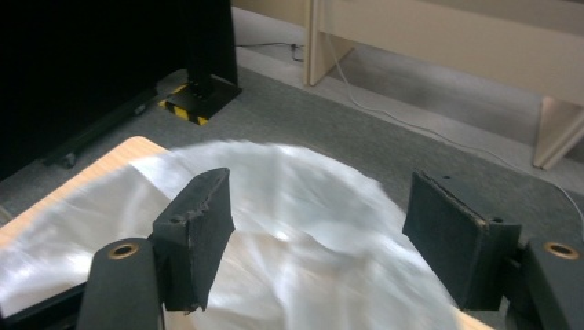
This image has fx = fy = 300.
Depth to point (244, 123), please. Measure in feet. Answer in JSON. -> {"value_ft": 5.0}
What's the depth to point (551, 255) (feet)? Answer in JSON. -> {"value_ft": 0.2}
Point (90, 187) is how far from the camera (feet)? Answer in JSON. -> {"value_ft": 0.5}
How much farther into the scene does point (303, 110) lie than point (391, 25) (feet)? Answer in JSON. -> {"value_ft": 1.0}
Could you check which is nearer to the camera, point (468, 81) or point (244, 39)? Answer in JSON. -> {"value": "point (468, 81)"}
